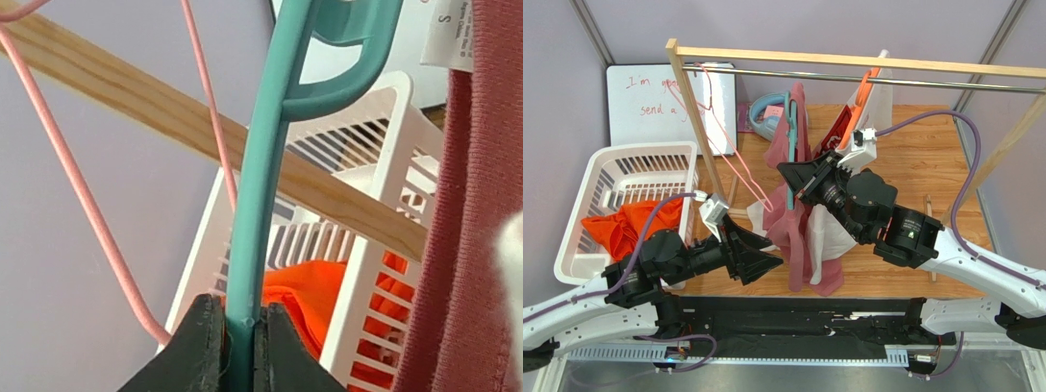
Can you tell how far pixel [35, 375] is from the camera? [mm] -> 686 mm
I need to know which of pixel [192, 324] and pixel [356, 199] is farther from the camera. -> pixel [356, 199]
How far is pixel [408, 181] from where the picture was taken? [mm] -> 590 mm
